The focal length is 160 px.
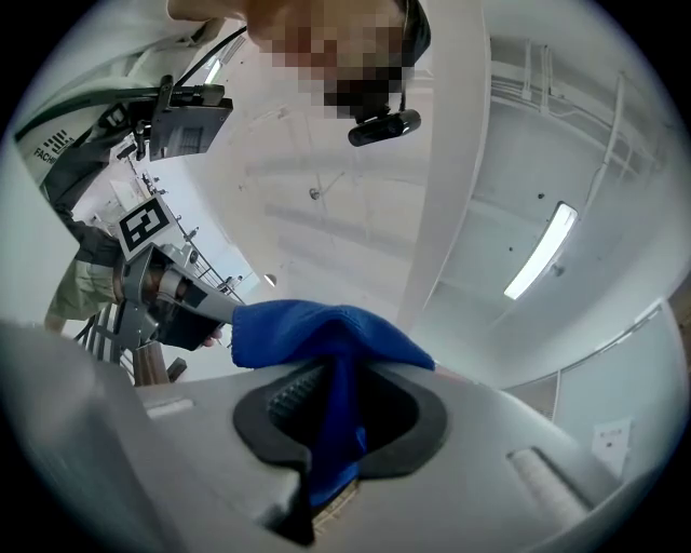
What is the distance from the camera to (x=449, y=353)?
7.347 ft

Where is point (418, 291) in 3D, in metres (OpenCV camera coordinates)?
(0.595, 0.134, 1.282)

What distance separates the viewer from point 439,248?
0.917 metres

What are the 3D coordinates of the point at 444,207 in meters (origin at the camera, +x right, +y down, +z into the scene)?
(0.511, -0.350, 0.743)

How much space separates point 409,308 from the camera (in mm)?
1514

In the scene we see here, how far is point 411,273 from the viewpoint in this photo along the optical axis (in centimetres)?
120.8

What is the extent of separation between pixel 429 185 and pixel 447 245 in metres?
0.369

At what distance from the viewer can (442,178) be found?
65.4cm

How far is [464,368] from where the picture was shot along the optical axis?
1999mm

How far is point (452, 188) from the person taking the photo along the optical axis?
0.651 metres

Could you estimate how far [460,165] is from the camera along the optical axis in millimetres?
562

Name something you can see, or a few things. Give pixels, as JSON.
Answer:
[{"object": "cloth", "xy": [325, 328]}]
